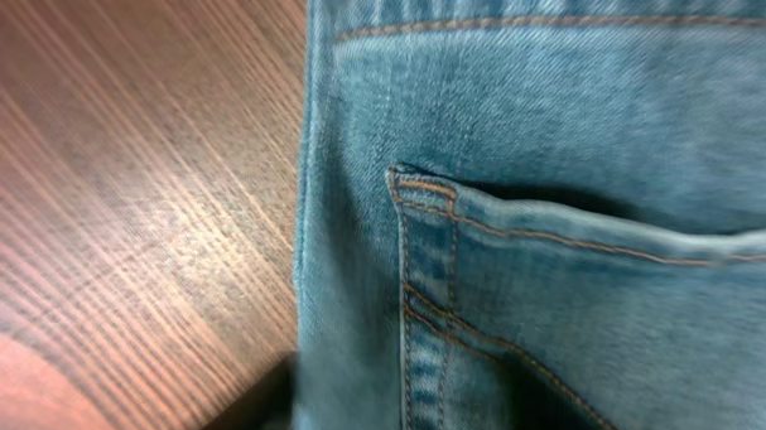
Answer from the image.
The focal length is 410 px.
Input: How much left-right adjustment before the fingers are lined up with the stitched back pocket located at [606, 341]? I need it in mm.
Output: 61 mm right.
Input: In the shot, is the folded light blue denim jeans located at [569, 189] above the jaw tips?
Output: Yep.
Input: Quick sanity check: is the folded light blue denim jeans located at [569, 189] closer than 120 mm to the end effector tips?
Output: Yep.
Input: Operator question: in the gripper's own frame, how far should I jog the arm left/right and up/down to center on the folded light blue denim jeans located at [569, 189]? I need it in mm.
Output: 48 mm right, 31 mm up.
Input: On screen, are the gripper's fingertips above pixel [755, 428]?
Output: Yep.
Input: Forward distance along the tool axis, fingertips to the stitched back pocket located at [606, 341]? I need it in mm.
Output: 23 mm.
